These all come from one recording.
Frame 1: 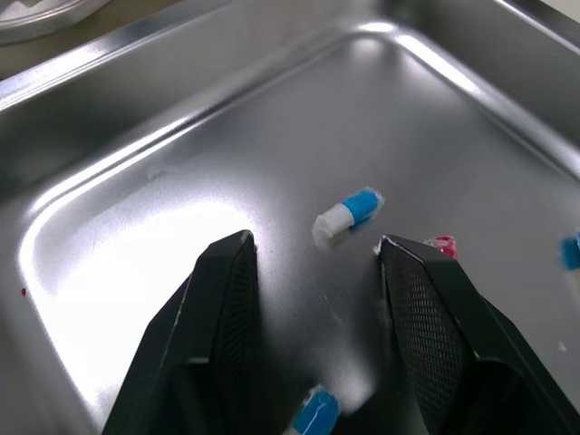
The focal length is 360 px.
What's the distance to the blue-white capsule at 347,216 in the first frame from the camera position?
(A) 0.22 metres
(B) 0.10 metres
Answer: (B)
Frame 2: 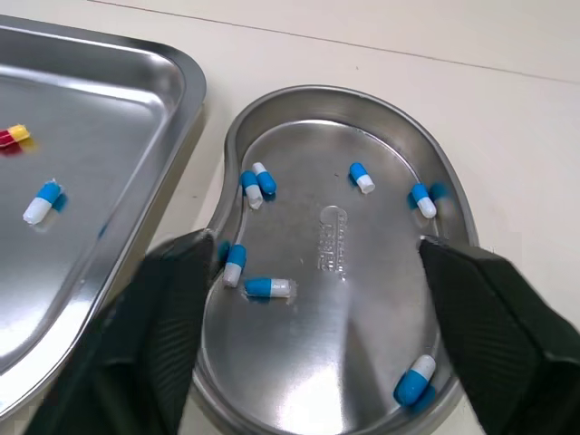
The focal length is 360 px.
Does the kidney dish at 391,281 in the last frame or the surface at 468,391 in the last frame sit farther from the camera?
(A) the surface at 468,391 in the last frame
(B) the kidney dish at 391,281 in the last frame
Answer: (B)
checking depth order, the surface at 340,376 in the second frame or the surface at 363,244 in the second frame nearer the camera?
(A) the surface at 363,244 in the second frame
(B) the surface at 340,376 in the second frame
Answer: (B)
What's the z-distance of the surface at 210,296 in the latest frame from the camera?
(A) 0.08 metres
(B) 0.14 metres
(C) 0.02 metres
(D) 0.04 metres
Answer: (B)
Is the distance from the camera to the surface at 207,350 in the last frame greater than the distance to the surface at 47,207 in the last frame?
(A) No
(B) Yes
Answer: (A)
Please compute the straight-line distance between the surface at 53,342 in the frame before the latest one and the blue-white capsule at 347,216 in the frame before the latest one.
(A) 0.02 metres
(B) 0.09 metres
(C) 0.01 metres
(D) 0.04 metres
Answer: (B)
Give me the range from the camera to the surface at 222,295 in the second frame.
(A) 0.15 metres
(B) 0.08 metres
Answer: (A)
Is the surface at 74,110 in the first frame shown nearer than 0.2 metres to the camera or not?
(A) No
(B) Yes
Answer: (B)
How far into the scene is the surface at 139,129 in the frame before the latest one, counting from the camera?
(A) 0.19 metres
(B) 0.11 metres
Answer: (B)
